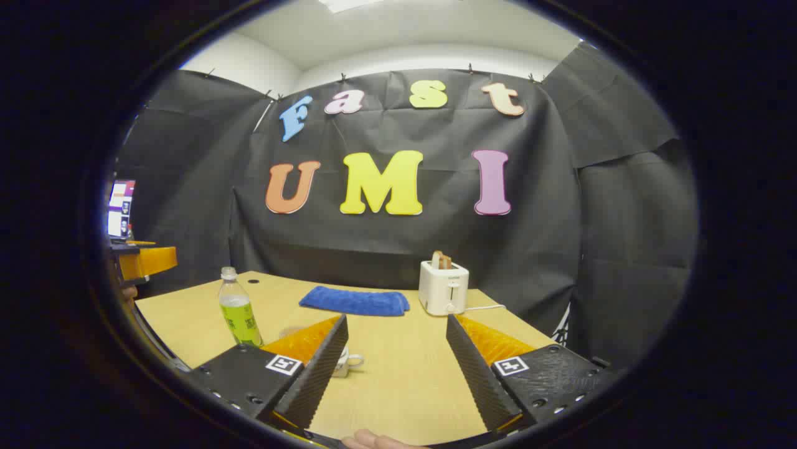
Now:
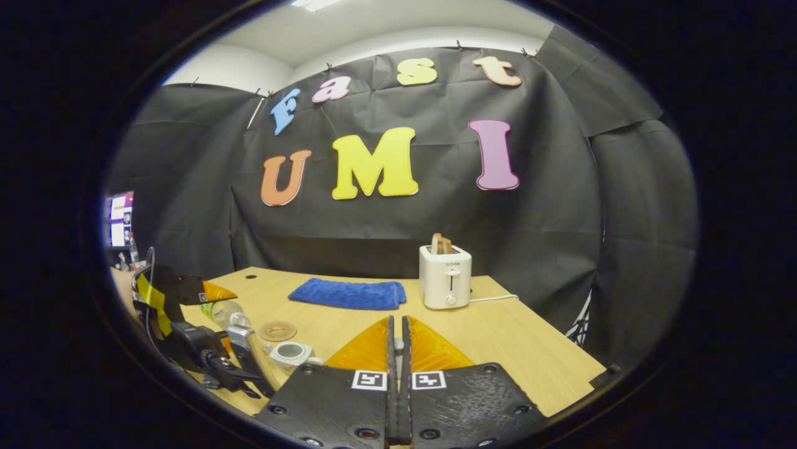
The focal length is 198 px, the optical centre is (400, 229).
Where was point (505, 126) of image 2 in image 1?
[504, 156]
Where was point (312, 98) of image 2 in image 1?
[325, 109]
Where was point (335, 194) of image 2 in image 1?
[343, 208]
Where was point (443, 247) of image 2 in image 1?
[443, 263]
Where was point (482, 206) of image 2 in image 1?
[477, 228]
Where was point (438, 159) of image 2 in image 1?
[441, 183]
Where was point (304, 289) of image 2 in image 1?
[313, 296]
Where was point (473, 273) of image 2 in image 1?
[469, 286]
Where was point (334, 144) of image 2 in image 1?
[344, 160]
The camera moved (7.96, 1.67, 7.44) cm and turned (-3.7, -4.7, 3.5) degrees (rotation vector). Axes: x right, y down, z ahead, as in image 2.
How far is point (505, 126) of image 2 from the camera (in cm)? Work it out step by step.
Same point in image 1: (504, 156)
Lens distortion: too large to triangulate
Depth by eye ≈ 57.2 cm
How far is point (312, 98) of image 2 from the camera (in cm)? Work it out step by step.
Same point in image 1: (325, 109)
Lens distortion: too large to triangulate
Depth by eye ≈ 84.1 cm
